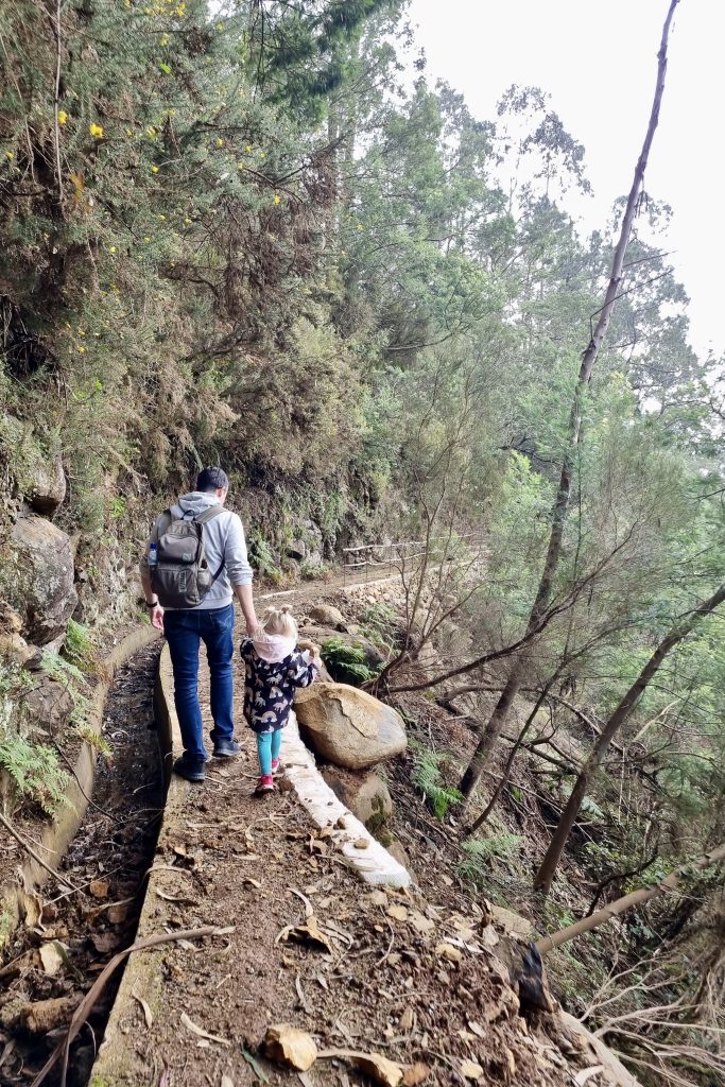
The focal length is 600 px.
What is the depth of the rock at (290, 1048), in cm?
226.8
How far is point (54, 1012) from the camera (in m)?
2.598
